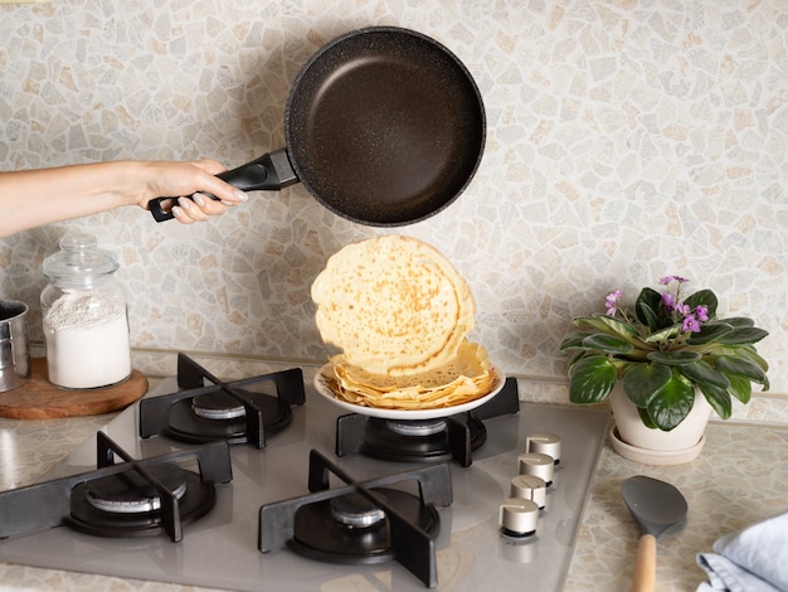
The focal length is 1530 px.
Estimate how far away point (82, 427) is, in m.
1.909
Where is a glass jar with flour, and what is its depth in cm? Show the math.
Position in the image: (84, 316)
Endpoints: (77, 234), (91, 387)
Size in the image = √((91 - 77)² + (387 - 234)²) = 154 px
Actual size ≈ 19.9 cm
Distance from the camera = focal length · actual size / size in the image = 1530 · 19.9 / 154 = 197.7 cm
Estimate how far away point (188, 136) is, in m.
2.016
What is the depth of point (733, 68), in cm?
183.6
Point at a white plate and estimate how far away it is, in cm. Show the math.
Position in the image: (403, 412)
Endpoints: (315, 387), (499, 392)
Size in the image = √((499 - 315)² + (392 - 387)²) = 184 px
Actual size ≈ 22.1 cm
Distance from the camera = focal length · actual size / size in the image = 1530 · 22.1 / 184 = 183.8 cm
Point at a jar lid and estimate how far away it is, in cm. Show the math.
Position in the image: (79, 262)
Endpoints: (44, 266), (116, 258)
Size in the image = √((116 - 44)² + (266 - 258)²) = 72 px
Actual size ≈ 9.4 cm
Distance from the camera = focal length · actual size / size in the image = 1530 · 9.4 / 72 = 199.8 cm
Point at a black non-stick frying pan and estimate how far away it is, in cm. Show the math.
Position in the image: (374, 130)
Endpoints: (152, 208), (480, 95)
Size in the image = √((480 - 152)² + (208 - 95)²) = 347 px
Actual size ≈ 42.8 cm
Distance from the camera = focal length · actual size / size in the image = 1530 · 42.8 / 347 = 188.7 cm
